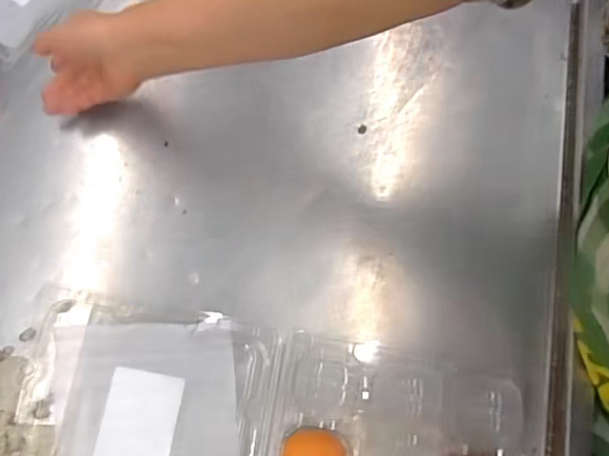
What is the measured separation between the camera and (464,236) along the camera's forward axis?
554 millimetres

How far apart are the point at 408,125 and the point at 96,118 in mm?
304

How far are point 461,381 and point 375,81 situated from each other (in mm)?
296

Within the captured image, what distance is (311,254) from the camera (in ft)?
1.741

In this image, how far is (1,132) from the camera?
0.556 m

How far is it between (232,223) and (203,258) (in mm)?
45

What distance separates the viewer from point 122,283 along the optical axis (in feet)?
1.671

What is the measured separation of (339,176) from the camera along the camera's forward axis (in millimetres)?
556

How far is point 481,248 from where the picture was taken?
55.2 cm

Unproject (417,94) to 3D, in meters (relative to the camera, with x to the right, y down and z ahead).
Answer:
(0.109, -0.128, 0.571)

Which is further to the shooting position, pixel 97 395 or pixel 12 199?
pixel 12 199

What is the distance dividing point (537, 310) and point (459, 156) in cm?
16.2

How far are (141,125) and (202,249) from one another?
0.468ft

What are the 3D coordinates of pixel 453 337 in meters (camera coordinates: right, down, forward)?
(0.131, 0.098, 0.508)

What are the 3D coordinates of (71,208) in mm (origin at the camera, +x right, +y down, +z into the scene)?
(-224, -18, 539)

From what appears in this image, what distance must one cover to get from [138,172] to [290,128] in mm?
155

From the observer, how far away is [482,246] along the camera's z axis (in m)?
0.553

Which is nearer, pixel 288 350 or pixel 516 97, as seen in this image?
pixel 288 350

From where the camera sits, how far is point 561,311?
52.3 cm

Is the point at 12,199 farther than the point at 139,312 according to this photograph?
Yes

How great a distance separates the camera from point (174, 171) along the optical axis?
0.555 metres
